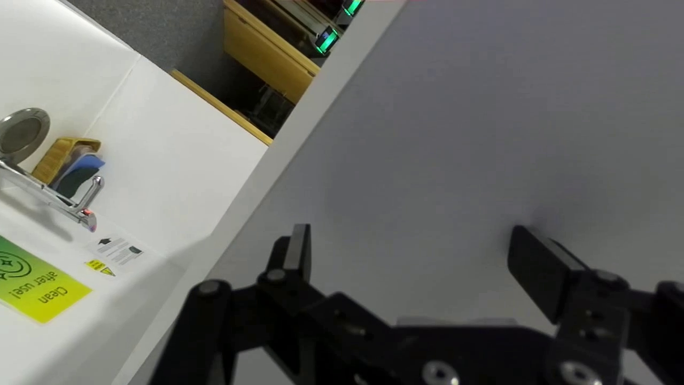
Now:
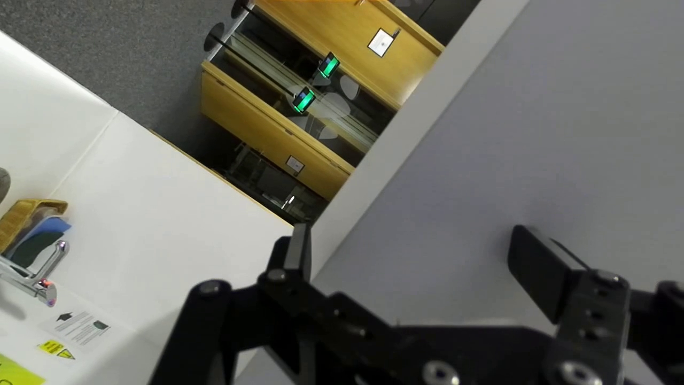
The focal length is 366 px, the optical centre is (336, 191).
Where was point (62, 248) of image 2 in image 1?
[98, 182]
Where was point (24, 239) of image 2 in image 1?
[66, 173]
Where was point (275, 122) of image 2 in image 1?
[298, 63]
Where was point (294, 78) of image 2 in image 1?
[317, 16]
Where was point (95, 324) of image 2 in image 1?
[130, 248]
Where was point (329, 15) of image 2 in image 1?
out of view
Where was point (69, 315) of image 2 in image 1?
[108, 240]
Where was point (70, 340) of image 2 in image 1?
[111, 260]
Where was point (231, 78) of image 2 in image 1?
[253, 16]
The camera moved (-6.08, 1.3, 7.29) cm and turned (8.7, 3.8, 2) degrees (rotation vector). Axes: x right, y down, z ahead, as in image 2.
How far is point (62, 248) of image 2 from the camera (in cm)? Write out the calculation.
Same point in image 1: (98, 182)
Lens distortion: small
Without the rotation = (98, 182) rotated by (-8.7, -3.8, -2) degrees = (60, 248)
Parallax in x = 60 - 62 = -2 px, too small to triangulate
Depth by eye ~ 95.1 cm
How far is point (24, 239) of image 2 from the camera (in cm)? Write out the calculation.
Same point in image 1: (66, 173)
Lens distortion: small
Without the rotation = (66, 173) rotated by (-8.7, -3.8, -2) degrees = (25, 240)
Parallax in x = 25 - 24 = 1 px, too small to triangulate
Depth by eye ~ 109.3 cm
